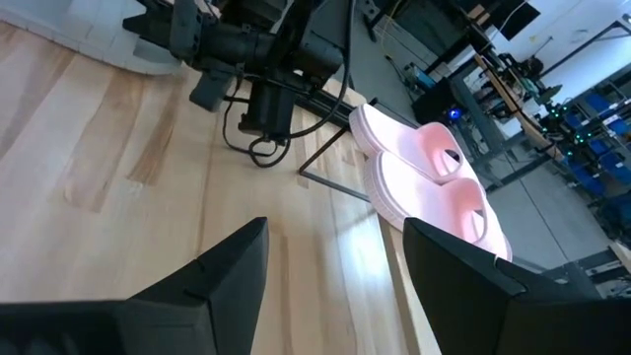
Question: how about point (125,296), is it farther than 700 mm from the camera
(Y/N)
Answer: N.

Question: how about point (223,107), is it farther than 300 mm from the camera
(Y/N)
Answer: Y.

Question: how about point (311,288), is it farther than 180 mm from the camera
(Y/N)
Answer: Y.

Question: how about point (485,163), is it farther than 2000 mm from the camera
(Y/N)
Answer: Y.

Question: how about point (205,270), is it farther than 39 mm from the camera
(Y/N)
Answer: Y.

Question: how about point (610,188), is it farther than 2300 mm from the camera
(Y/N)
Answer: Y.

